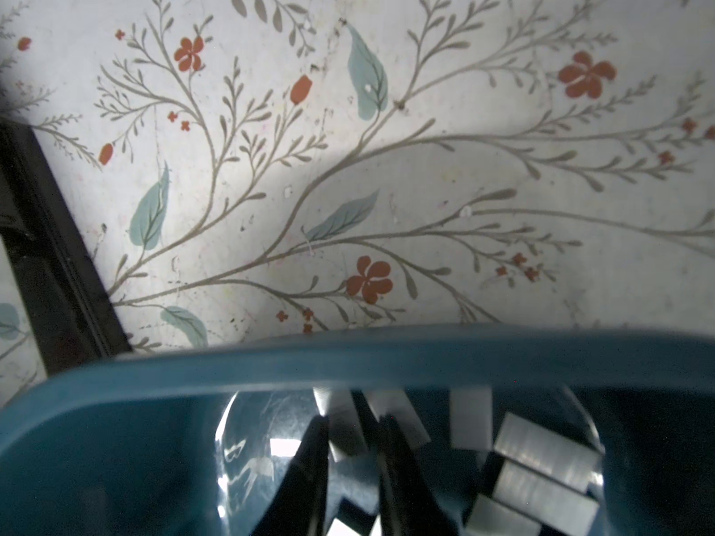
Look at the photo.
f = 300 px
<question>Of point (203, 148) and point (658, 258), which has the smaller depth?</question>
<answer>Point (658, 258).</answer>
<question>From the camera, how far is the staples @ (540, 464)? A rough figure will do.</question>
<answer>~9 cm.</answer>
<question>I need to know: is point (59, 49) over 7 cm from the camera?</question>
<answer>Yes.</answer>
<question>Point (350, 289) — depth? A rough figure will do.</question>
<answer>~11 cm.</answer>
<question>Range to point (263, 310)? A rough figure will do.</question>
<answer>~11 cm.</answer>
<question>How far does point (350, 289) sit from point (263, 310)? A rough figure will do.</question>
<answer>~3 cm.</answer>
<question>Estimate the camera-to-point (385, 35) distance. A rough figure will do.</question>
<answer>~10 cm.</answer>
